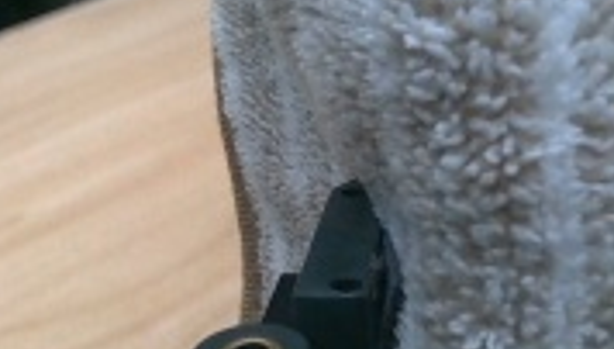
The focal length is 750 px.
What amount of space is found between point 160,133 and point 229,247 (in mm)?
86

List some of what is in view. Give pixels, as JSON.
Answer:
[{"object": "towel", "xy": [557, 126]}]

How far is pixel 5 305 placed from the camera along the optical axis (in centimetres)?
26.9

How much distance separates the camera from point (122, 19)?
43.2 centimetres

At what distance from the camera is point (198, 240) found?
0.891 ft

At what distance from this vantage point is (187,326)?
241 mm

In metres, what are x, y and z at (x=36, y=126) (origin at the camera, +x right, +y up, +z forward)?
(-0.119, 0.021, 0.360)

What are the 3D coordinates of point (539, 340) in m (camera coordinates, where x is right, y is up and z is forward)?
(0.023, -0.016, 0.070)

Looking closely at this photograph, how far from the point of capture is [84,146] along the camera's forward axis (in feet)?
1.106

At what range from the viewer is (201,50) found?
383 mm

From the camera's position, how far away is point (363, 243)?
84mm

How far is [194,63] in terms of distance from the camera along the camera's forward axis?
1.228 feet
